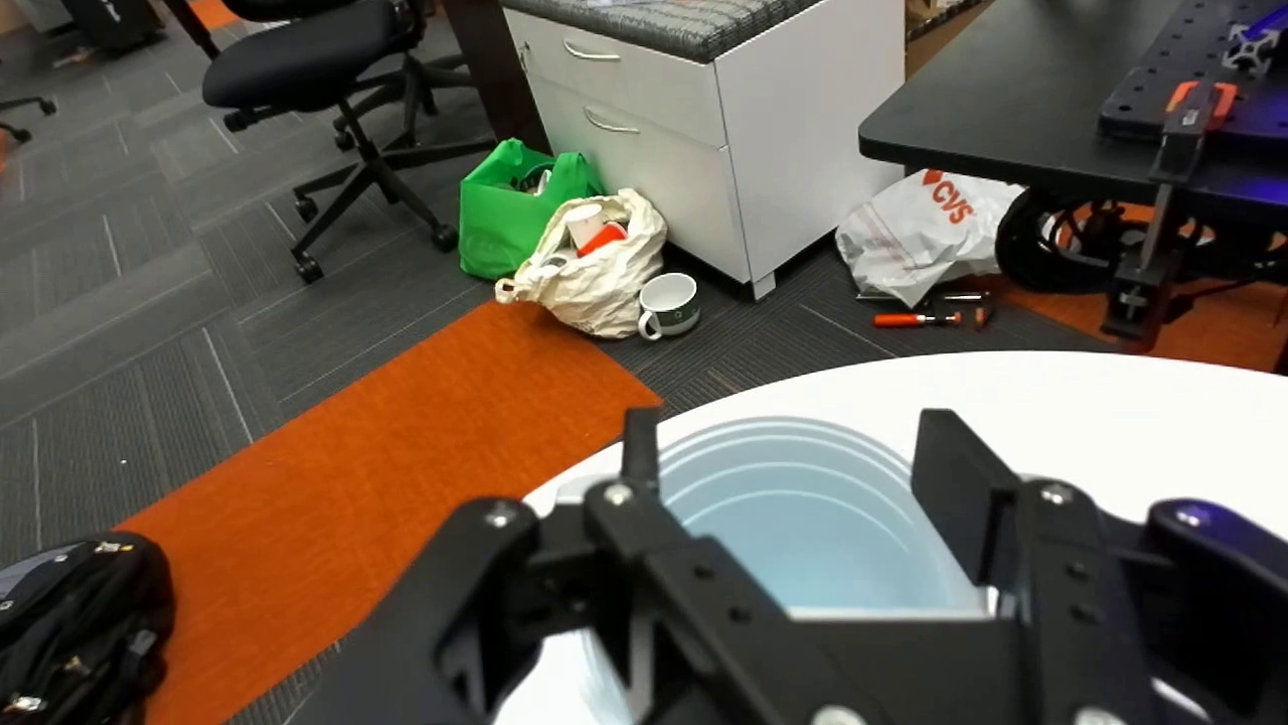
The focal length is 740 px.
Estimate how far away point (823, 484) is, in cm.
18.4
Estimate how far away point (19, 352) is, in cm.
191.6
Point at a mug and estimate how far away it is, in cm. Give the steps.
Location: (677, 320)
Edges: (668, 273), (668, 337)
Size in pixels = 337 - 273 = 64 px
True size ~ 12.9 cm
Distance from the camera = focal length * true size / size in pixels = 740 * 12.9 / 64 = 149.2 cm
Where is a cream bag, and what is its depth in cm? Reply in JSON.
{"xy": [599, 286], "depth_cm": 140.8}
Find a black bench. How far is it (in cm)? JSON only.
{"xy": [996, 122], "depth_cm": 47.2}
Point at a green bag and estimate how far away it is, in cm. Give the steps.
Location: (492, 232)
Edges: (458, 250), (571, 152)
Size in pixels = sqrt((571 - 458)**2 + (250 - 152)**2) = 150 px
True size ~ 34.3 cm
Distance from the camera = focal length * true size / size in pixels = 740 * 34.3 / 150 = 169.2 cm
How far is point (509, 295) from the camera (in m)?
1.441
